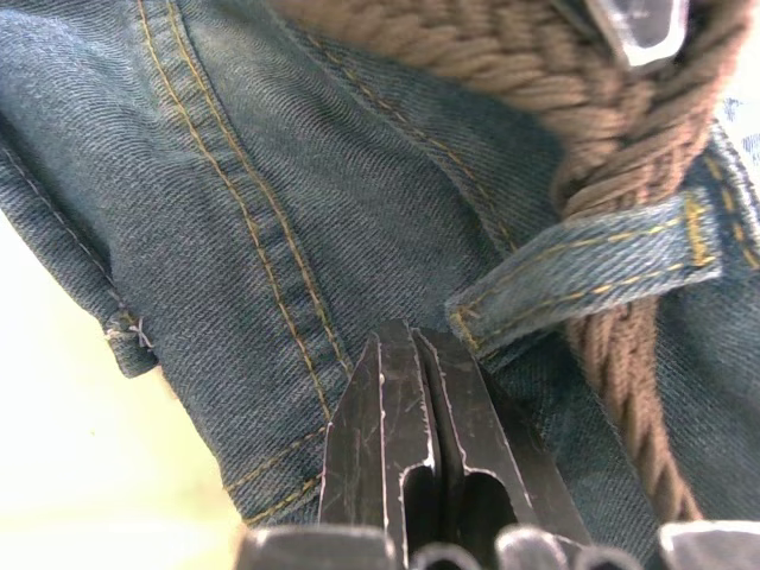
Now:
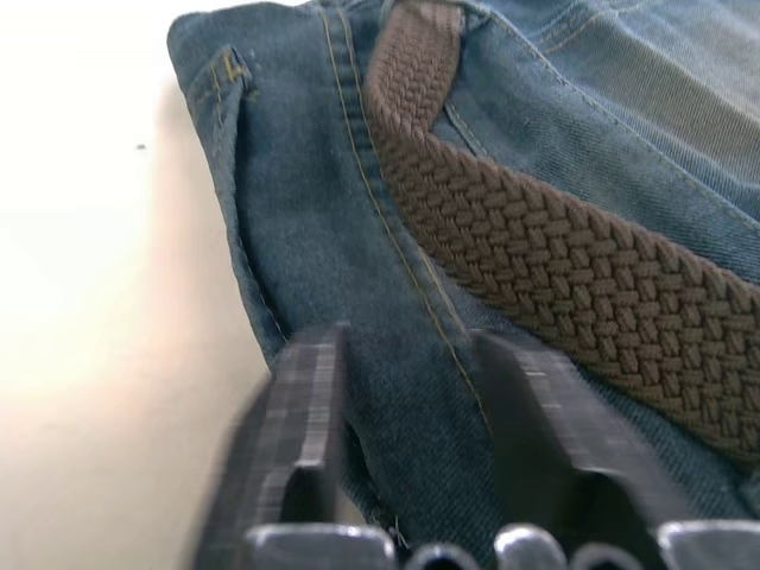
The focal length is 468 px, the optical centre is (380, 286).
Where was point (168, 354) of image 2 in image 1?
out of view
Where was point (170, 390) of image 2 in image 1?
out of view
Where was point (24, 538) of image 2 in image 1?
out of view
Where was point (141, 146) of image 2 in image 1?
out of view
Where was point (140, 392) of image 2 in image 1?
out of view
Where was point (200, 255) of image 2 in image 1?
out of view
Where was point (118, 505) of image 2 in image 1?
out of view
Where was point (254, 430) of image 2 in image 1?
on the gripper
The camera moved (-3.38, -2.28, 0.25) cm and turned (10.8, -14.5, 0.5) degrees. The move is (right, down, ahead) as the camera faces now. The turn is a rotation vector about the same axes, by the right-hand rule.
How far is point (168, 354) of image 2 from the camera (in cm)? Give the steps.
Match in image 1: out of view, so can't triangulate
Estimated depth ~ 12.3 cm
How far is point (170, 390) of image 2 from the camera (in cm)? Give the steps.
Match in image 1: out of view, so can't triangulate
Estimated depth ~ 11.8 cm
